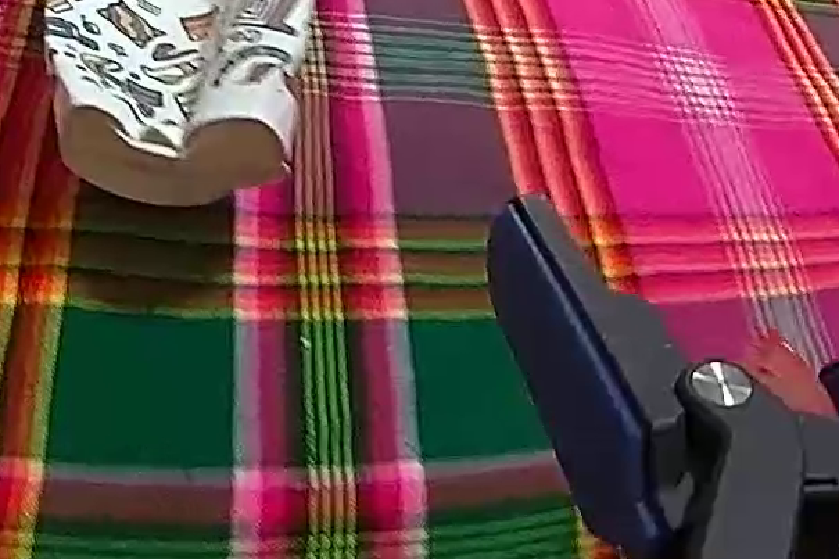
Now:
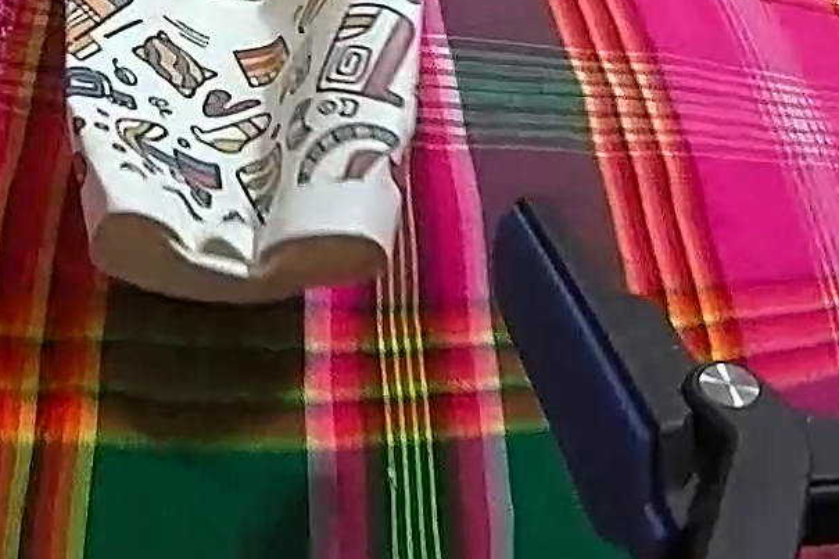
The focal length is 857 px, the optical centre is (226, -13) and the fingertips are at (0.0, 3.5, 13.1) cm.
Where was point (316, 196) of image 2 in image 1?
[225, 93]
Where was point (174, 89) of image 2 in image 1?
[129, 40]
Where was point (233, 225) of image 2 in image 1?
[168, 127]
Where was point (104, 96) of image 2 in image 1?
[73, 37]
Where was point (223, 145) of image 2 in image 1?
[165, 79]
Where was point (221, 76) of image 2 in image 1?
[167, 34]
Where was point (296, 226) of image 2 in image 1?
[210, 115]
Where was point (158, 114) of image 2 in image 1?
[115, 55]
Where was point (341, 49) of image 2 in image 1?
out of view
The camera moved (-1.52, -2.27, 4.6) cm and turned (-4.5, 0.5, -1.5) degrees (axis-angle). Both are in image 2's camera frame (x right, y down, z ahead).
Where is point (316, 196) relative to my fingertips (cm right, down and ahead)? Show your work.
Match in image 1: (225, 93)
Lens distortion: small
With the camera's turn undone = (225, 93) rotated by (4.5, -0.5, 1.5) degrees = (216, 25)
Parallax in y = 25 - 196 = -171 px
Pixels from centre = 25 - (-13) = 38 px
Depth = (focal length * move down - pixels from centre * move ahead) / parallax = (857 * (-2.27) - 38 * 4.6) / (-171) = (-1945.39 - 174.8) / (-171) = -2120.19 / (-171) = 12.4 cm
Right of the camera = (x - centre x) * depth / focal length = (316 - 226) * 12.4 / 857 = 1.3 cm
Down from the camera = (y - centre y) * depth / focal length = (196 - (-13)) * 12.4 / 857 = 3.0 cm
Offset = (right, down, depth) - fingertips = (1.3, 3.0, 12.4) - (0.0, 3.5, 13.1) = (1.3, -0.5, -0.7) cm
Is that point where the fingertips would close? yes
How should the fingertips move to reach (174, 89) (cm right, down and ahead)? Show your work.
Match in image 1: (129, 40)
Lens distortion: small
With the camera's turn undone = (129, 40) rotated by (4.5, -0.5, 1.5) degrees = (121, -30)
Parallax in y = -30 - 89 = -119 px
Pixels from centre = -30 - (-13) = -17 px
Depth = (focal length * move down - pixels from centre * move ahead) / parallax = (857 * (-2.27) - (-17) * 4.6) / (-119) = (-1945.39 - (-78.2)) / (-119) = -1867.19 / (-119) = 15.7 cm
Right of the camera = (x - centre x) * depth / focal length = (174 - 226) * 15.7 / 857 = -1.0 cm
Down from the camera = (y - centre y) * depth / focal length = (89 - (-13)) * 15.7 / 857 = 1.9 cm
Offset = (right, down, depth) - fingertips = (-1.0, 1.9, 15.7) - (0.0, 3.5, 13.1) = (-1.0, -1.6, 2.6) cm
Is that point where the fingertips would close? no
